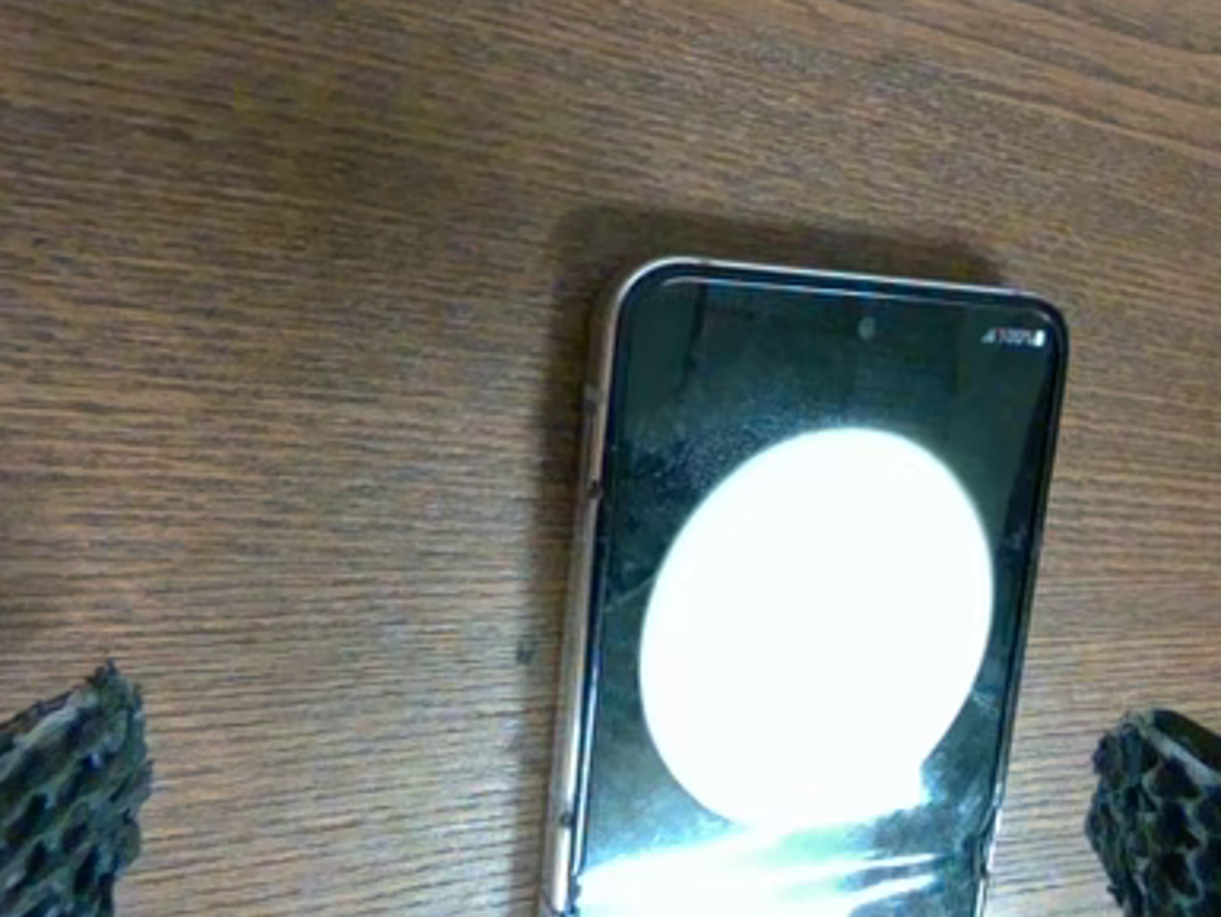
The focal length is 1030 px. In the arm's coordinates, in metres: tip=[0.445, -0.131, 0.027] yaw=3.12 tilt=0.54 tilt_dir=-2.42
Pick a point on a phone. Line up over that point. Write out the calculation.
Phone: at (816, 610)
Going straight down, the gripper lands at: (517, 635)
Gap right in the picture ≈ 0.039 m
Gap up in the picture ≈ 0.001 m
Picture right, in the arm's axes = (cos(yaw), sin(yaw)) = (cos(3.12), sin(3.12)) = (-1.000, 0.022)
Picture up, in the arm's axes = (-sin(yaw), cos(yaw)) = (-0.022, -1.000)
Move = gap right * picture right + gap up * picture up = 0.039 * (-1.000, 0.022) + 0.001 * (-0.022, -1.000) = (-0.039, 0.000) m
New position = tip + move = (0.445, -0.131) + (-0.039, 0.000) = (0.406, -0.131) m
Distance to move = sqrt((-0.039)^2 + 0.000^2) = 0.039 m
Lined up already (within 0.02 m)? 0.039 >= 0.02, so no
